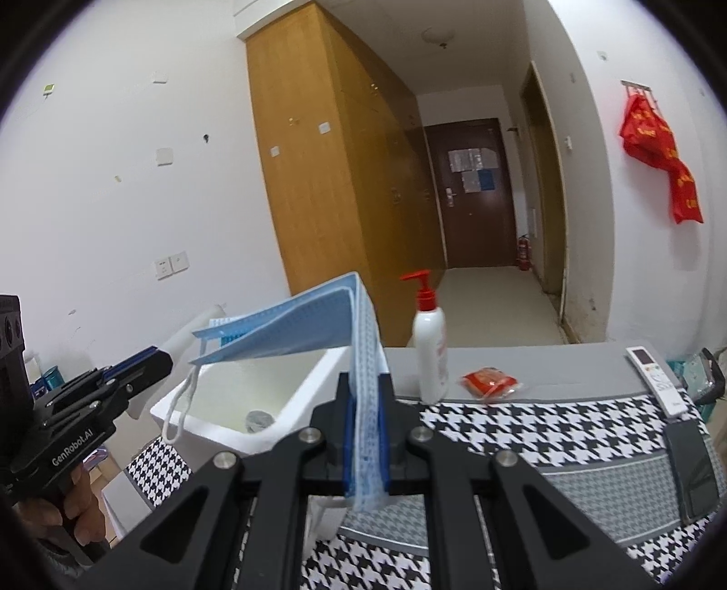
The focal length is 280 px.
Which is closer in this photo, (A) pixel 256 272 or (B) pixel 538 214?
(A) pixel 256 272

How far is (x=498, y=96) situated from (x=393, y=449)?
411.8 cm

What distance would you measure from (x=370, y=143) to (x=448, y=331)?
150.9 centimetres

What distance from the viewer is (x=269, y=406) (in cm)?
36.6

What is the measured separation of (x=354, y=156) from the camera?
136.2cm

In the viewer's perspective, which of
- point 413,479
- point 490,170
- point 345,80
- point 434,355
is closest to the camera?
point 413,479

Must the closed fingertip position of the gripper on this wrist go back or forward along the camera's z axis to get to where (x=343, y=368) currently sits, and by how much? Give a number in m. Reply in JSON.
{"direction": "forward", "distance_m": 0.141}

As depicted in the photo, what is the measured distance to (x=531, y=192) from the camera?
8.168 feet

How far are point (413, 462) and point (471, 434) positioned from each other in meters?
0.305

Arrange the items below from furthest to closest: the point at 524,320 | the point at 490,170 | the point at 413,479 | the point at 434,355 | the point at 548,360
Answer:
the point at 490,170 > the point at 524,320 > the point at 548,360 > the point at 434,355 > the point at 413,479

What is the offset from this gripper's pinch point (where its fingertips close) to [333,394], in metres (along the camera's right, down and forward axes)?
(-0.029, 0.042, 0.116)

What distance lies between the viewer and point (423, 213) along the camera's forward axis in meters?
2.751

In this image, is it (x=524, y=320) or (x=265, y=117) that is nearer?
(x=265, y=117)

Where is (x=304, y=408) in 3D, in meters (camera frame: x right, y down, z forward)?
(-0.046, 0.076, 0.202)

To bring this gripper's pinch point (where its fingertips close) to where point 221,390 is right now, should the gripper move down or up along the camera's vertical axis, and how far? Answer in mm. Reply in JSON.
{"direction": "down", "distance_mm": 64}

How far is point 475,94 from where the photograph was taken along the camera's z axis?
103.89 inches

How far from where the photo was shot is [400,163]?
6.920 ft

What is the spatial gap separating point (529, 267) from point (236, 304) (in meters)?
3.329

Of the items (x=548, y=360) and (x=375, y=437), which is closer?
(x=375, y=437)

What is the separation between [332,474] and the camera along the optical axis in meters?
0.067

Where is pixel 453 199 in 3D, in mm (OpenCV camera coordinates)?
(1198, -1471, 3385)

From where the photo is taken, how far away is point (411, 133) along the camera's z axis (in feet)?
8.382

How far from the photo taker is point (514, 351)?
46.7 cm

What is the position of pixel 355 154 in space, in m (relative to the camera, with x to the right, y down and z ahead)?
(-0.046, -0.855, 1.373)

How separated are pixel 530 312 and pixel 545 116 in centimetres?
176.2

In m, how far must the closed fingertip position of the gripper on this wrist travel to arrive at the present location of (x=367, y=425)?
0.042

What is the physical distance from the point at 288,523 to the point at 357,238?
1.470 metres
